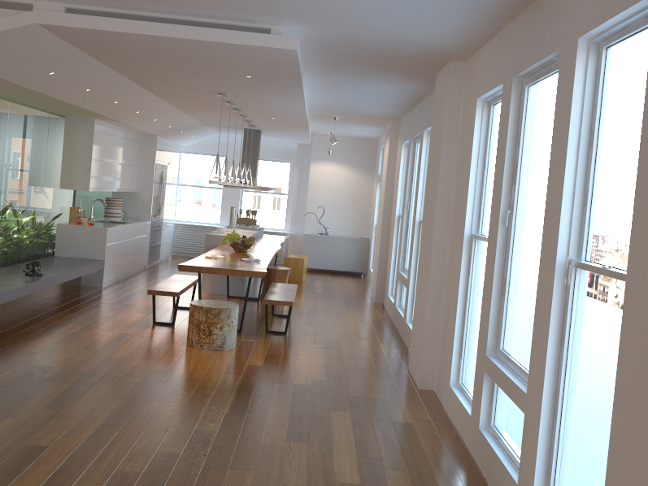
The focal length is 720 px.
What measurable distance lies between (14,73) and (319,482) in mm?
4390

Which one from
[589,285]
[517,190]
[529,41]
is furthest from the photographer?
[517,190]

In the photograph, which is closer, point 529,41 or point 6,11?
point 529,41

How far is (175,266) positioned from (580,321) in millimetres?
10773

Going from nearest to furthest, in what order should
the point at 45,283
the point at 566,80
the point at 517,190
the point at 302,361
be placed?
1. the point at 566,80
2. the point at 517,190
3. the point at 302,361
4. the point at 45,283

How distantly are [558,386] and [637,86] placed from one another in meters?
1.36

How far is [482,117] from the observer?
17.1 ft

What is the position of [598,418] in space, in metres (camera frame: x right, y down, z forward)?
(1.08, 0.69, 2.80)

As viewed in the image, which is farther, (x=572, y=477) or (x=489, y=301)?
(x=489, y=301)

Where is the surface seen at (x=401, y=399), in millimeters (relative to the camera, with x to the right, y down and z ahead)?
(602, 1215, 5624)

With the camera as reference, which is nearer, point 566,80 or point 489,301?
point 566,80

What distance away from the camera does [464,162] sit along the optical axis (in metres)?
5.47

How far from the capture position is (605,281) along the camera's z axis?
2840mm

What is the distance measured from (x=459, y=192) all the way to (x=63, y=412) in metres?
3.20

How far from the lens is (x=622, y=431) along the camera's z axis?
2416 millimetres

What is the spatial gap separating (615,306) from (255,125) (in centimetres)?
920

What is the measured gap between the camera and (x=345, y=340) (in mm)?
7704

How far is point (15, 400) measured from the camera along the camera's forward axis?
192 inches

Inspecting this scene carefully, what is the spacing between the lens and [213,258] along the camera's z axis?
819 cm

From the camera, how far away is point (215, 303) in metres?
6.96

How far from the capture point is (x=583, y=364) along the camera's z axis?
3003 mm

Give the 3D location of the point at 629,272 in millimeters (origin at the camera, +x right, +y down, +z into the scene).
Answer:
(1057, 103, 2450)

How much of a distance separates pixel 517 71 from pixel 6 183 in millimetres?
6237
